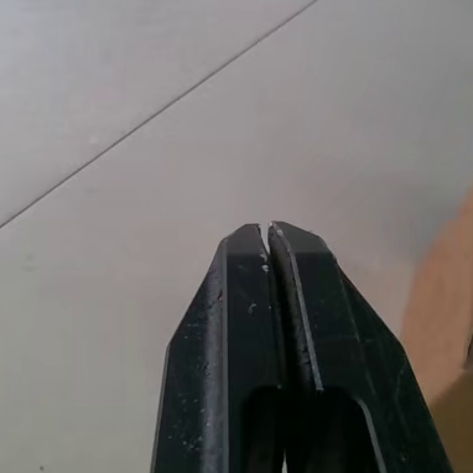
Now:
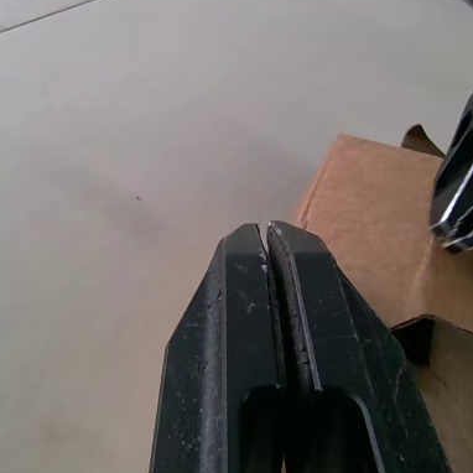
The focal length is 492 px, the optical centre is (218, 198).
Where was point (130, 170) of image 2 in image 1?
[301, 210]
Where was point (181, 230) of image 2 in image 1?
[350, 256]
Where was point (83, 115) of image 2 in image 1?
[255, 168]
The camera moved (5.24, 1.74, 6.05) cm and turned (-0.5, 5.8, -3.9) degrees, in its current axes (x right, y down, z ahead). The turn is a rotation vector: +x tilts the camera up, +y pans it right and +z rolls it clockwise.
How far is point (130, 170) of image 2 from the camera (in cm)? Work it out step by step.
Same point in image 1: (301, 210)
Lens distortion: small
Without the rotation = (301, 210) rotated by (0.5, -5.8, 3.9) degrees = (250, 209)
Shift in x = 250 - 130 = 120 px
Pixels from centre = 250 - 218 = 32 px
Depth = (focal length * move right - pixels from centre * move ahead) / shift = (492 * 5.24 - 32 * 6.05) / 120 = (2578.08 - 193.6) / 120 = 2384.48 / 120 = 19.9 cm
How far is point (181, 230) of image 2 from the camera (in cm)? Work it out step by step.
Same point in image 1: (350, 256)
Lens distortion: small
Without the rotation = (350, 256) rotated by (0.5, -5.8, 3.9) degrees = (294, 257)
Shift in x = 294 - 181 = 113 px
Pixels from centre = 294 - 218 = 76 px
Depth = (focal length * move right - pixels from centre * move ahead) / shift = (492 * 5.24 - 76 * 6.05) / 113 = (2578.08 - 459.8) / 113 = 2118.28 / 113 = 18.7 cm
